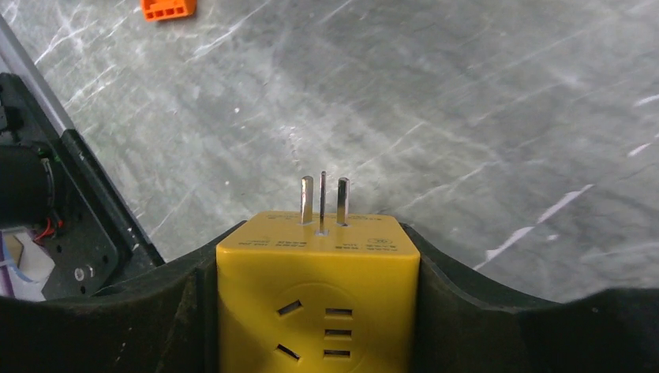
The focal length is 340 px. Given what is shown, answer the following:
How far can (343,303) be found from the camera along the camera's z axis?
0.308 ft

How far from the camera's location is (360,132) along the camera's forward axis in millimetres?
174

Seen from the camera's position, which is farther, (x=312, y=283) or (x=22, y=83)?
(x=22, y=83)

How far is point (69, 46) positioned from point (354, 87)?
242 mm

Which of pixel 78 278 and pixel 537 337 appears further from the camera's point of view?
pixel 78 278

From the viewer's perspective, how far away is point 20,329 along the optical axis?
0.04m

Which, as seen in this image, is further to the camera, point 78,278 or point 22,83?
point 22,83

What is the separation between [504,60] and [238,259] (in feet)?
0.44

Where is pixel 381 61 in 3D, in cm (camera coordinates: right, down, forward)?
(2.5, -6.1, 16.6)

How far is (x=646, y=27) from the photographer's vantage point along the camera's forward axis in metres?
0.12

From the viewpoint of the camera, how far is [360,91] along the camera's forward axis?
172 millimetres

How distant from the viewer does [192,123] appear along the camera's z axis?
22.0 centimetres

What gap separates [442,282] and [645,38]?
128 mm

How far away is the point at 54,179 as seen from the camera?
26.0 centimetres

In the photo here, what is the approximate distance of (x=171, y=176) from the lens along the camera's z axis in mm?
231

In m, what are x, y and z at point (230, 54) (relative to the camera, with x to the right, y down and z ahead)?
(-0.059, -0.079, 0.203)

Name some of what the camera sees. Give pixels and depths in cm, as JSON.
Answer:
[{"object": "yellow cube plug", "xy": [315, 298], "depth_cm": 9.4}]

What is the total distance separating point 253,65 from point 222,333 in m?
0.15
